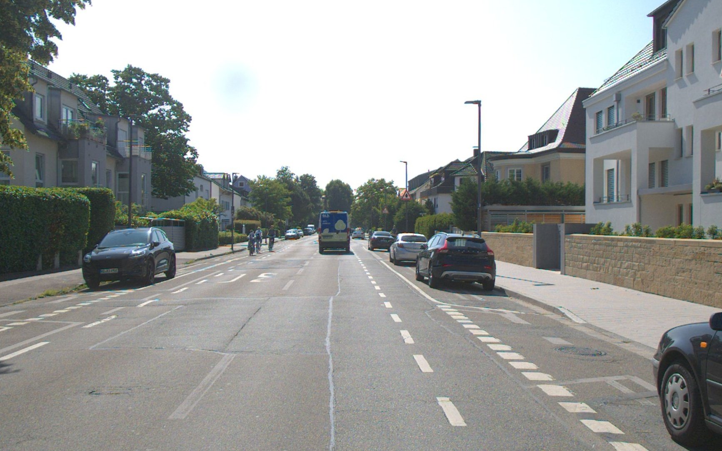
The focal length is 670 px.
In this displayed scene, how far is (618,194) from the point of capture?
3211cm

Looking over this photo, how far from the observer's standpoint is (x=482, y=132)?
78.6 ft

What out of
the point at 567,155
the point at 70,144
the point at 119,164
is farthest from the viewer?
the point at 567,155

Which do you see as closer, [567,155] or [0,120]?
[0,120]

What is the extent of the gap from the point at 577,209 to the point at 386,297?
25122mm

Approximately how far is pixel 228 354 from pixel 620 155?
25.9 m

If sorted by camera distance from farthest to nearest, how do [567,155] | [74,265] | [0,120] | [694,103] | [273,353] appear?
[567,155]
[74,265]
[694,103]
[0,120]
[273,353]

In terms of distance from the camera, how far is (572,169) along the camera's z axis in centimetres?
5013

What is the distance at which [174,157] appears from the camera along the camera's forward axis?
58259mm

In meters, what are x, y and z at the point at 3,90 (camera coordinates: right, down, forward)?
(-8.07, -2.91, 15.19)

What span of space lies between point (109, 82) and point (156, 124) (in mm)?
7218

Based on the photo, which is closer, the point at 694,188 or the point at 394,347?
the point at 394,347

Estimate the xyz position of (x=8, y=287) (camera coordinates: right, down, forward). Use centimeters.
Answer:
(-997, 167, 1899)

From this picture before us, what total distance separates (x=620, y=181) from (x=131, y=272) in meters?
23.2

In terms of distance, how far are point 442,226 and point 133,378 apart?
4261cm

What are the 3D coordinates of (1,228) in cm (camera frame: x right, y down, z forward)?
(-1106, 9, 2067)

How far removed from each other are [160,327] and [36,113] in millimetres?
28077

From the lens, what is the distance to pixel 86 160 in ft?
123

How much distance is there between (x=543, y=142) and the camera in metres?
54.0

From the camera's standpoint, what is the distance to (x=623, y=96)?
31.7m

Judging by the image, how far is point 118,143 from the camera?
4732cm

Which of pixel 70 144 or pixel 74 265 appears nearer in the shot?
pixel 74 265

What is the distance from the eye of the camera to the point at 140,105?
187ft
